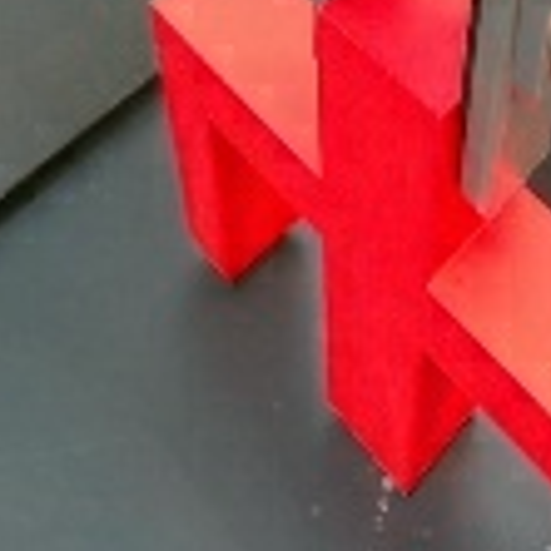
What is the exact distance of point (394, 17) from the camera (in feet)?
0.467

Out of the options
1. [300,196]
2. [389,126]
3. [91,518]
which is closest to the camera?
[389,126]

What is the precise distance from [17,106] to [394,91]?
16.8cm

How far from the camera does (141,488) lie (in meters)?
0.215

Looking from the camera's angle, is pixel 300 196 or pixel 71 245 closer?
pixel 300 196

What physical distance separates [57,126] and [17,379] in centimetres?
7.0

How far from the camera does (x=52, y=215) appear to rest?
0.269 metres

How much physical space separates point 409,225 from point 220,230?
0.309 ft

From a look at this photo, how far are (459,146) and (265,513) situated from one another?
0.101 metres

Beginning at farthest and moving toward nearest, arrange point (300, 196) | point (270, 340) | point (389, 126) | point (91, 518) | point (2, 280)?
1. point (2, 280)
2. point (270, 340)
3. point (91, 518)
4. point (300, 196)
5. point (389, 126)

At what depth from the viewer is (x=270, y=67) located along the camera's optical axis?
191mm

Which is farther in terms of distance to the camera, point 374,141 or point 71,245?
point 71,245

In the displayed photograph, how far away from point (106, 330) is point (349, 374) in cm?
8.0

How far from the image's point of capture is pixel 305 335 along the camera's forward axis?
0.235 m

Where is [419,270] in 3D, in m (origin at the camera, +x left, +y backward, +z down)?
(-0.029, -0.154, -0.001)

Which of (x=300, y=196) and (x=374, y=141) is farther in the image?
(x=300, y=196)

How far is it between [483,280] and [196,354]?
0.342ft

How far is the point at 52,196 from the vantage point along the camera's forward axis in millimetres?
273

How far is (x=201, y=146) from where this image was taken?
220 mm

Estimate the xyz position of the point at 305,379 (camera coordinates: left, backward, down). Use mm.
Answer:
(-9, -227, 23)

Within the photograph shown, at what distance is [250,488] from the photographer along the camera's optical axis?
21.2 centimetres

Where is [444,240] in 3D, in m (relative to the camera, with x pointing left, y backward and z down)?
(-0.034, -0.153, -0.005)

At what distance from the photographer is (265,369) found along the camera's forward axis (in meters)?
0.230
